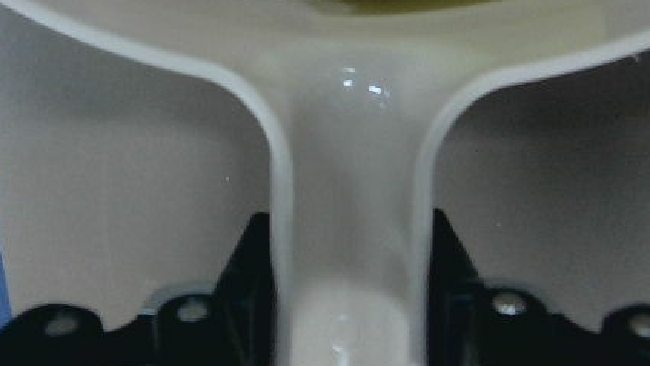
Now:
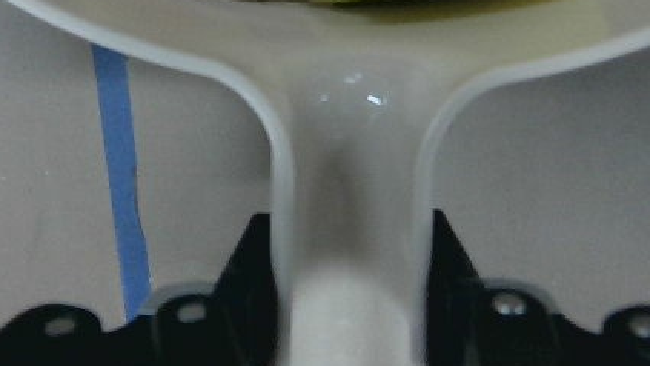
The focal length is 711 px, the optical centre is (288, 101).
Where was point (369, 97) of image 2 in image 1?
moved
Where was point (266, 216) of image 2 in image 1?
on the gripper
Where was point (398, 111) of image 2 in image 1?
moved
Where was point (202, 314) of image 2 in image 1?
on the gripper
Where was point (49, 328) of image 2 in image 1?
on the gripper
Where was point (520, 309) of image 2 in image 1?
on the gripper
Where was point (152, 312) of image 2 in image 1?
on the gripper
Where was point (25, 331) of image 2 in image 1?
on the gripper
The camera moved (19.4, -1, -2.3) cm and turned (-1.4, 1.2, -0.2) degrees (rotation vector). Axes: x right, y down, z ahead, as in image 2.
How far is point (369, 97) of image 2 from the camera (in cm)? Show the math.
In image 1: it moved, so can't triangulate
Depth ≈ 13.7 cm
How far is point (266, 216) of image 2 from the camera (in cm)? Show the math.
In image 1: it moves with the camera, so can't triangulate
Depth ≈ 14.2 cm
